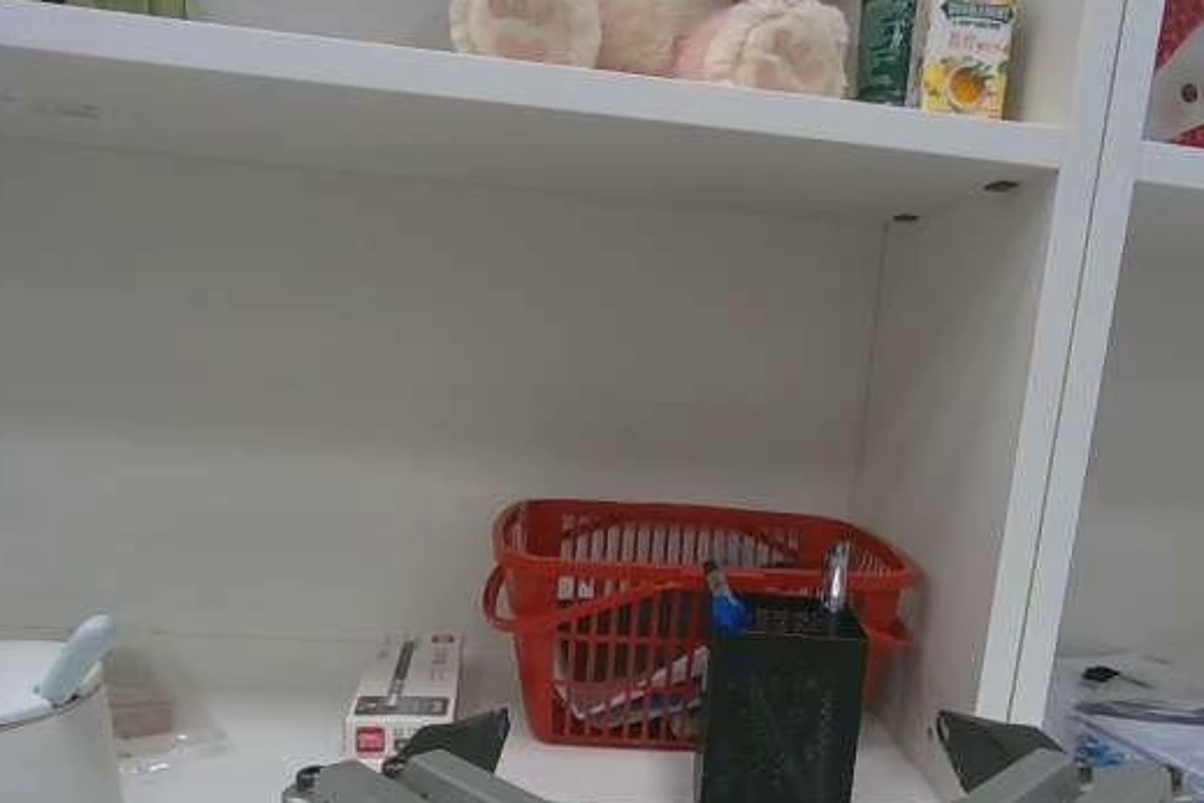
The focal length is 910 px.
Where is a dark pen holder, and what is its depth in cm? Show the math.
Pixel: (780, 709)
Edges: (707, 696), (859, 712)
Size in pixels = √((859 - 707)² + (712 - 696)²) = 153 px
Real size ≈ 7.1 cm
Distance from the camera = focal length · real size / size in pixels = 910 · 7.1 / 153 = 42.2 cm
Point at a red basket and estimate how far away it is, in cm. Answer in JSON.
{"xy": [602, 576], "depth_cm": 48.5}
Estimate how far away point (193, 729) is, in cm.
49.2
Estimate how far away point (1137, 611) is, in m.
0.733
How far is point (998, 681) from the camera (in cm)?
46.3
